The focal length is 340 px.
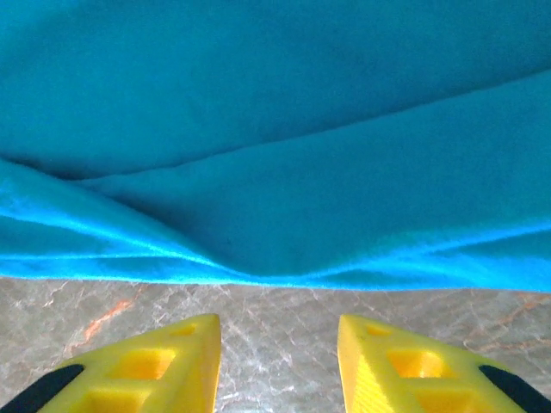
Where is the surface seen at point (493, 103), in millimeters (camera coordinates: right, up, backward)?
(64, 30, -99)

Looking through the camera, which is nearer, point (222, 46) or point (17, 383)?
point (222, 46)

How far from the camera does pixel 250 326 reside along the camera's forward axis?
0.540 ft

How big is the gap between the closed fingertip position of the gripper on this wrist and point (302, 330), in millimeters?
69

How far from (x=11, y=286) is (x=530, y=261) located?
26.5 cm

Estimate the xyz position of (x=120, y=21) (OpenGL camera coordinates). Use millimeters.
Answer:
(-56, 65, -118)

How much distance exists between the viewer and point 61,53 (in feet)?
0.423

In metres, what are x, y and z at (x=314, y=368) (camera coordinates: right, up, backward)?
(0.018, -0.081, -0.165)

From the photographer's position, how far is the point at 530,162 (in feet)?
0.322

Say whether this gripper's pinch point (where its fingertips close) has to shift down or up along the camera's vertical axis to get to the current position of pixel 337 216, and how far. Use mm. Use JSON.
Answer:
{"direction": "up", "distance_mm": 31}

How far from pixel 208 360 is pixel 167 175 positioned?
7.5 cm

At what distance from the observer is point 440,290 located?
0.131 metres

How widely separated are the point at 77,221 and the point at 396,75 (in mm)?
131

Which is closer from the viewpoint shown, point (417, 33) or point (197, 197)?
point (417, 33)

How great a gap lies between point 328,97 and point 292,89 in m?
0.012

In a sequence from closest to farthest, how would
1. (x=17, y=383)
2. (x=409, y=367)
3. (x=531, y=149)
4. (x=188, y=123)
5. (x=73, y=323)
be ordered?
(x=409, y=367), (x=531, y=149), (x=188, y=123), (x=73, y=323), (x=17, y=383)

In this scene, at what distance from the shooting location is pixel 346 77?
10.8 cm

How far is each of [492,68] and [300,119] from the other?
0.192 ft

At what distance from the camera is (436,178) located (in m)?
0.106

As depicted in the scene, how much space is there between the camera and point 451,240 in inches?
4.17

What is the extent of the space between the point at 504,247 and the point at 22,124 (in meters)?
0.194

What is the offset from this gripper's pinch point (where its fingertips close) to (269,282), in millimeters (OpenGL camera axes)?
(-4, 6, -33)

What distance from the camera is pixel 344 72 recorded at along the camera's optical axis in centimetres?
10.8

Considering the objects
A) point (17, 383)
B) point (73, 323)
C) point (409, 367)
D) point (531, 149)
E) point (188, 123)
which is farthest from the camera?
point (17, 383)

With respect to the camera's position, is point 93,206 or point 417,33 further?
point 93,206

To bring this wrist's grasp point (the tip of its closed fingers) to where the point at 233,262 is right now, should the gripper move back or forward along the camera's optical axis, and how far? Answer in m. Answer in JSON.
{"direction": "forward", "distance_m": 0.034}

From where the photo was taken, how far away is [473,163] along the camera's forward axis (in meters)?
0.103
